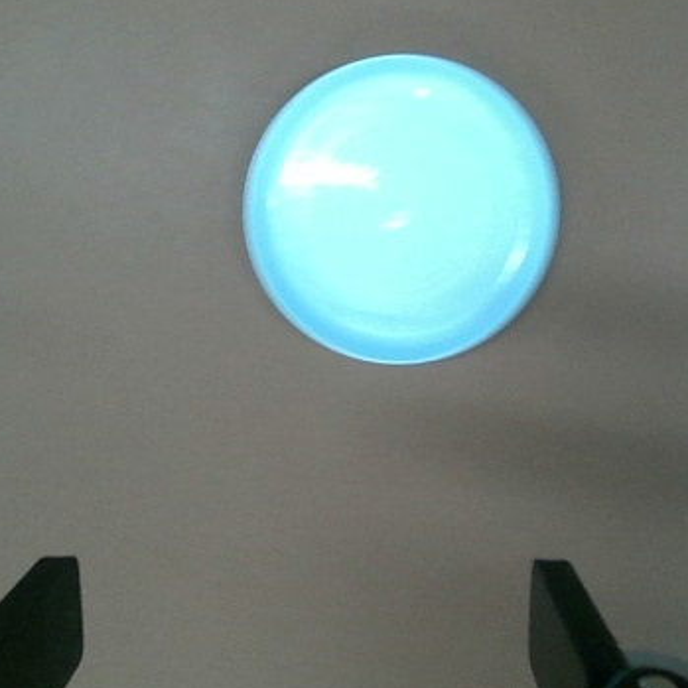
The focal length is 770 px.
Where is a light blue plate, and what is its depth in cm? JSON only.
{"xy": [401, 206], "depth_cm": 47.4}
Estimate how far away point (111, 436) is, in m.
0.516
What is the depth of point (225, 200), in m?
0.489
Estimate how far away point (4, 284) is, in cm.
51.2
